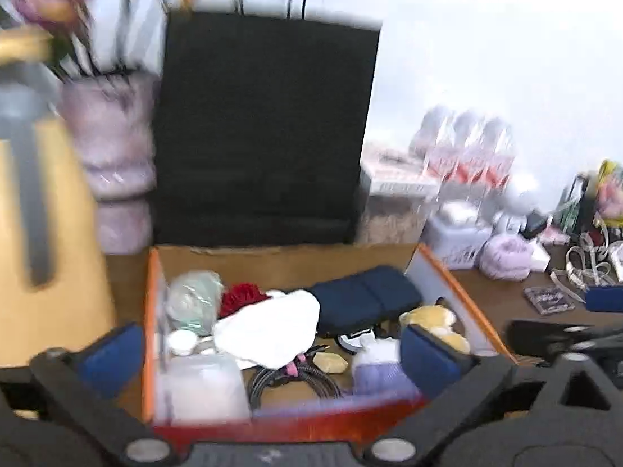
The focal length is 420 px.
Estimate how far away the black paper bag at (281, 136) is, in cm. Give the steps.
Physical size ~ 25.6 cm
Edges: (152, 123), (361, 145)
Size in the image = sqrt((361 - 152)**2 + (145 - 123)**2) = 210 px
Depth = focal length * physical size / size in the image = 420 * 25.6 / 210 = 51.2 cm
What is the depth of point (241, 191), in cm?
52.4
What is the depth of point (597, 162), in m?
0.694
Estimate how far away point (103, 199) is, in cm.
49.9
